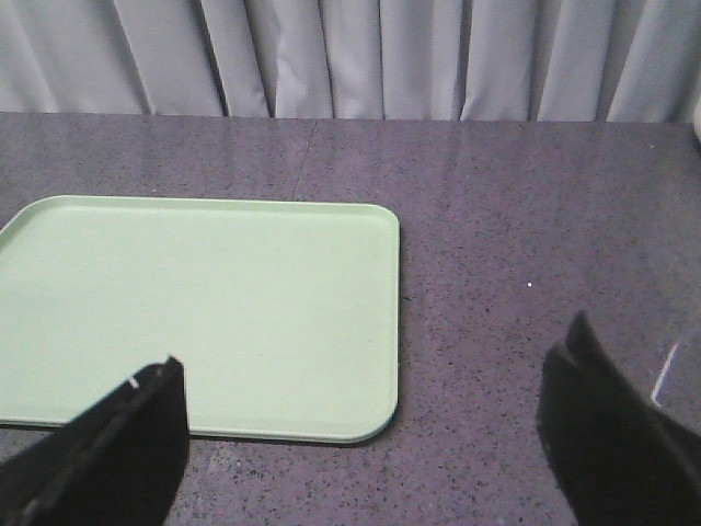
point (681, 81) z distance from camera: 68cm
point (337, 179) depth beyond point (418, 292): 15cm
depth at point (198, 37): 70cm
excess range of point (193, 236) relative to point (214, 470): 17cm
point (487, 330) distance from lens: 42cm
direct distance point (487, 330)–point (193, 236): 28cm
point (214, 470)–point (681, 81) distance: 70cm
